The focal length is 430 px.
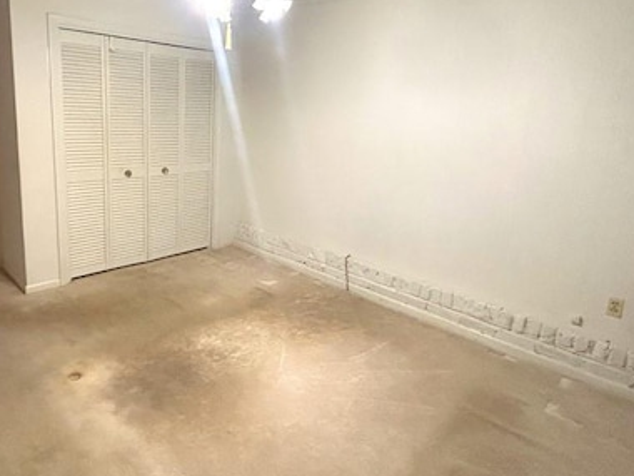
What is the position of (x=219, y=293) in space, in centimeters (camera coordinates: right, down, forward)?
(-80, 42, 339)

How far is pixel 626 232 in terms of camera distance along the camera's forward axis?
2.62 metres

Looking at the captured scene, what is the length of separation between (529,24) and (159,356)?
2888 millimetres

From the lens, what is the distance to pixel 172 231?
395cm

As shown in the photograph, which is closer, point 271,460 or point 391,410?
point 271,460

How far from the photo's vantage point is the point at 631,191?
8.42 ft

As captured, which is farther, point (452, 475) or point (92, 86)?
point (92, 86)

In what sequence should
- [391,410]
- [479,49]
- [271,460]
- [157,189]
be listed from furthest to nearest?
[157,189]
[479,49]
[391,410]
[271,460]

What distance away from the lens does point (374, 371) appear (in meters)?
2.67

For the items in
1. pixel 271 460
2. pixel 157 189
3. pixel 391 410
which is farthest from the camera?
pixel 157 189

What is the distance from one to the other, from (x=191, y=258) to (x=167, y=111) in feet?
4.62

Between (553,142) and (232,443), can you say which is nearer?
(232,443)

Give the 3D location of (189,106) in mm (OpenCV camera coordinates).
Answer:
(-1193, -1224, 3721)

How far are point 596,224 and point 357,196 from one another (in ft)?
4.93

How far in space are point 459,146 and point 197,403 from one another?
2258 millimetres

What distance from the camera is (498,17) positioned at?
2716 mm

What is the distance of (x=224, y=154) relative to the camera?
4.16m

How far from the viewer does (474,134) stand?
295cm

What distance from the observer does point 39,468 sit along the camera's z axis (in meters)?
1.65

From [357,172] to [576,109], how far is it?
1439 mm

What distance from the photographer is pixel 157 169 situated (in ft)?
11.9

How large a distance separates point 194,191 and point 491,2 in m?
2.77

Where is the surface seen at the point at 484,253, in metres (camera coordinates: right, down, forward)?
(1.04, 0.07, 3.08)
